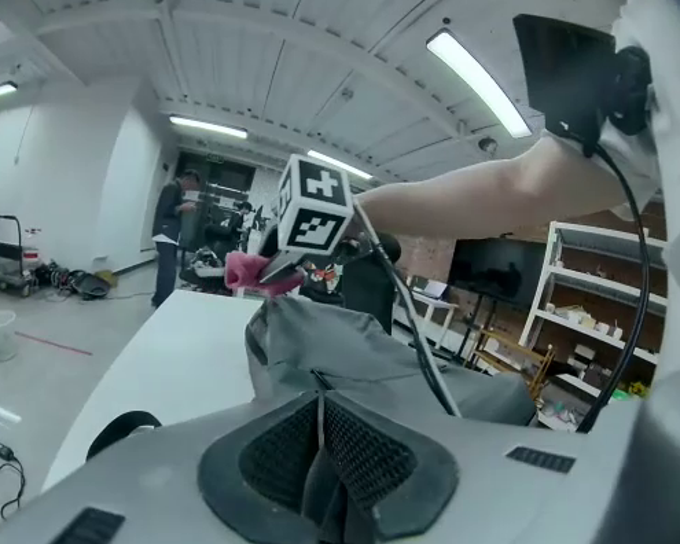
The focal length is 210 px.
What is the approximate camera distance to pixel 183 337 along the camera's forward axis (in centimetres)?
32.3

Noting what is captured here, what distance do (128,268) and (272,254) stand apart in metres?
4.019

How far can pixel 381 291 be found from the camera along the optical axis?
1.018m

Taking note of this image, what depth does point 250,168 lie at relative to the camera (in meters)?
4.411

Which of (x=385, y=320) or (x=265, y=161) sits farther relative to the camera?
(x=265, y=161)

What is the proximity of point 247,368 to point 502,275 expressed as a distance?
2834 millimetres

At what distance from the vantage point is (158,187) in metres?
3.125

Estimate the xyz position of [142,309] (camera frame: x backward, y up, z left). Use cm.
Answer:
(-165.3, -36.9, 212.3)

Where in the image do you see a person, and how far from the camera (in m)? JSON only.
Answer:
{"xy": [169, 239], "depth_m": 1.695}

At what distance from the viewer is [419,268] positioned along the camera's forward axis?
378.9cm

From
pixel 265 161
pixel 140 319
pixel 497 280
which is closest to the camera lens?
pixel 140 319

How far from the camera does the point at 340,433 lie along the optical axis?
0.075 metres

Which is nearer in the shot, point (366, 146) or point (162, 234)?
point (162, 234)

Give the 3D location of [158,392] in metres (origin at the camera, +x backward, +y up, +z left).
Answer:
(-0.182, -0.151, 0.230)

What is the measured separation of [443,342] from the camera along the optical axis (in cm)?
291.8

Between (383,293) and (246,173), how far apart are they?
4804 mm

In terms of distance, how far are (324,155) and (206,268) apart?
258.7cm

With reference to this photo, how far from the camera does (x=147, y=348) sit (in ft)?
0.810
